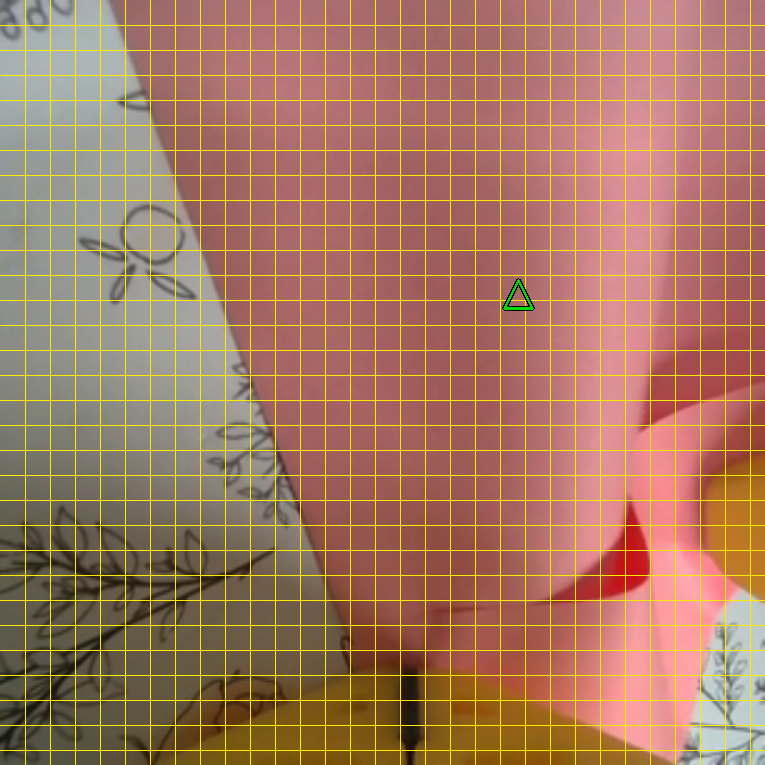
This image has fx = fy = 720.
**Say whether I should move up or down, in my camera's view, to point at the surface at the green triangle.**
up

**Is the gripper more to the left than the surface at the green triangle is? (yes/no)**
Yes

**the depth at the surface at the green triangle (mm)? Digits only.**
84

